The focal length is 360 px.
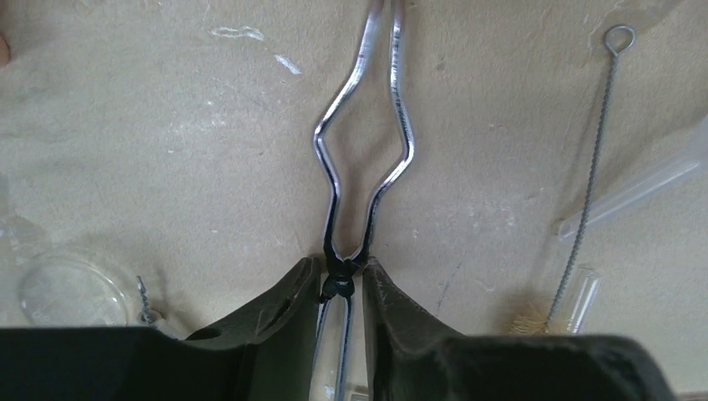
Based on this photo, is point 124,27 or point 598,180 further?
point 598,180

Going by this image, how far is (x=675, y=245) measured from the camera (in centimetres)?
15.1

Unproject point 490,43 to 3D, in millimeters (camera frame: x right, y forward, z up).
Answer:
(45, 123, 55)

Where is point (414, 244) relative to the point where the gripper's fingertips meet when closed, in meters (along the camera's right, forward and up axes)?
(0.031, 0.001, 0.008)

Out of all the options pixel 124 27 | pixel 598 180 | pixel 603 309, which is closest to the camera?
pixel 124 27

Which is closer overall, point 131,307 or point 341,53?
point 341,53

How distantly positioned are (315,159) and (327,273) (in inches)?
1.89

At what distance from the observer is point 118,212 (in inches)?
5.59

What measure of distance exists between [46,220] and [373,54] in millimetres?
144

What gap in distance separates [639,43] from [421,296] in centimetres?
12.4

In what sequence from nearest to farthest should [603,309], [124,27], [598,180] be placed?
[124,27] → [598,180] → [603,309]

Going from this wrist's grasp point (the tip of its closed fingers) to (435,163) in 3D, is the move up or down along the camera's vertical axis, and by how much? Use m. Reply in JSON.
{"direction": "up", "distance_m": 0.040}

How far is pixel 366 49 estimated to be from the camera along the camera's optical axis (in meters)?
0.123

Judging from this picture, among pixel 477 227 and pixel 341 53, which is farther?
pixel 477 227

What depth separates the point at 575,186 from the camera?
0.464 feet

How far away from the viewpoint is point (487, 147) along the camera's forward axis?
0.444ft

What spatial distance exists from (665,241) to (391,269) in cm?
11.7

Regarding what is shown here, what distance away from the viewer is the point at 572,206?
14.4 centimetres

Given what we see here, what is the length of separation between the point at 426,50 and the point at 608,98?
0.069 m

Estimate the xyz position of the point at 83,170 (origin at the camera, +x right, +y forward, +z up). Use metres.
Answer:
(-0.106, 0.136, 0.013)

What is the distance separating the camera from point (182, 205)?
0.141 m

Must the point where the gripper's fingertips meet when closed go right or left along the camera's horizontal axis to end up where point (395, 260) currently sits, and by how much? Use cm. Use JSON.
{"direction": "right", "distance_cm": 2.3}

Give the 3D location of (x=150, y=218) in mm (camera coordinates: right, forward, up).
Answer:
(-84, 143, -6)

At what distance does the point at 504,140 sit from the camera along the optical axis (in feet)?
0.441

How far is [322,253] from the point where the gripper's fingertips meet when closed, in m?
0.009

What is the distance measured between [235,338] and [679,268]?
186mm

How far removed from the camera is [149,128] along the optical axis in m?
0.131
